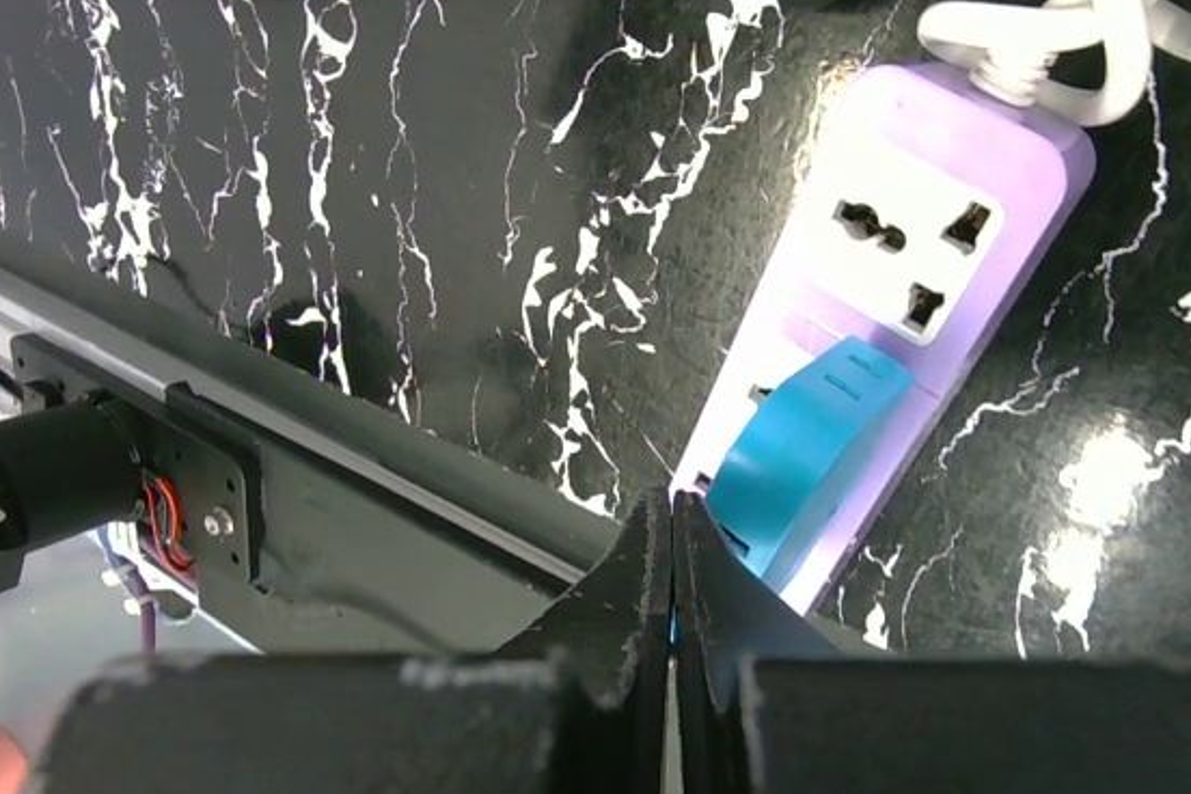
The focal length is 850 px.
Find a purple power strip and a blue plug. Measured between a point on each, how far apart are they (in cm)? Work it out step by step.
Purple power strip: pixel (915, 139), depth: about 16.7 cm
Blue plug: pixel (786, 477), depth: about 14.2 cm
Gap across the image: about 7.1 cm
Depth gap = 16.7 - 14.2 = 2.5 cm
Distance = sqrt(gap across the image^2 + depth gap^2) = sqrt(7.1^2 + 2.5^2) = 7.5 cm
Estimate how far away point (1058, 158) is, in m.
0.15
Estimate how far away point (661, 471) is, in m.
0.27
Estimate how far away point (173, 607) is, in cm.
46.5
